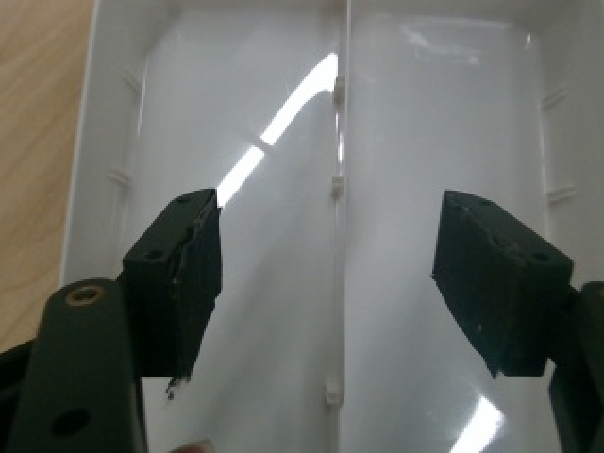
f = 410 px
pixel (229, 193) → pixel (486, 27) length (cm): 12.5
pixel (229, 193) observed depth (cm): 15.5
extra depth of pixel (572, 48) over pixel (72, 255) (cm): 3.6
